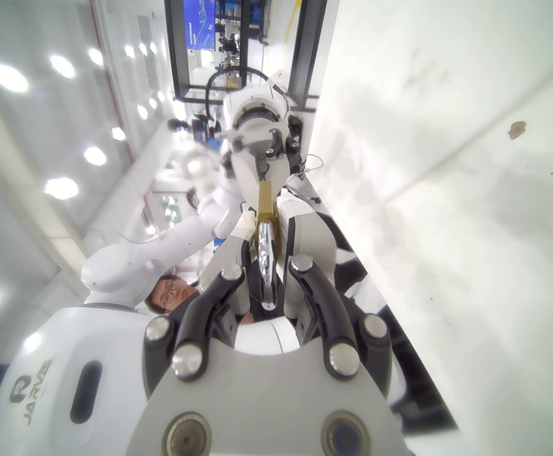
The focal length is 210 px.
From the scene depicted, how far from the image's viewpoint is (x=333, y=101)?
435mm

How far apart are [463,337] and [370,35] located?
0.422 metres

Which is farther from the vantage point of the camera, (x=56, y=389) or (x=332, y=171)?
(x=332, y=171)

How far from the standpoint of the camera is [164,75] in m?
4.485

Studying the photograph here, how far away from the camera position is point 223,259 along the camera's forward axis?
95 millimetres

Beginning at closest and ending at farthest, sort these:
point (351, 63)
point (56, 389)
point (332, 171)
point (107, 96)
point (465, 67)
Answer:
point (465, 67)
point (56, 389)
point (351, 63)
point (332, 171)
point (107, 96)

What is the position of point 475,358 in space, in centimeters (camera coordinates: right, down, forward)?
(19.4, 13.4, 17.3)

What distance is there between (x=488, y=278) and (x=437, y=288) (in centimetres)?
5.6

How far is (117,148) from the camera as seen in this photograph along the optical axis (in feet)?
13.529

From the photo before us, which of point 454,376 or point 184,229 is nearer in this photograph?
point 454,376

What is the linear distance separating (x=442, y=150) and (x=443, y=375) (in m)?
0.243

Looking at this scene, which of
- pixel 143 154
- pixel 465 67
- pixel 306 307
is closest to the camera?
pixel 306 307

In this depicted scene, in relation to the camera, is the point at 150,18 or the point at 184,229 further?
the point at 150,18

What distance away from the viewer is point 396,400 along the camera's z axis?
0.298m

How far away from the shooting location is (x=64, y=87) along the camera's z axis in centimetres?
283.7

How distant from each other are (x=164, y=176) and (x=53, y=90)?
8.079ft

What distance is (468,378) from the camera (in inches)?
6.93

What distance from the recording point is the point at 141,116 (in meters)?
4.630

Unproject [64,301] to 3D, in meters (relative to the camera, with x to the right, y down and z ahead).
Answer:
(-3.069, 1.275, 2.907)

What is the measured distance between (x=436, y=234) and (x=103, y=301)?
52.9 cm

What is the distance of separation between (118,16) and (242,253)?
566.8 cm

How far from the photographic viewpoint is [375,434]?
4.2 cm

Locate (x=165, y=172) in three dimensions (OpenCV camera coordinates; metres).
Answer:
(-2.509, -1.060, 4.939)
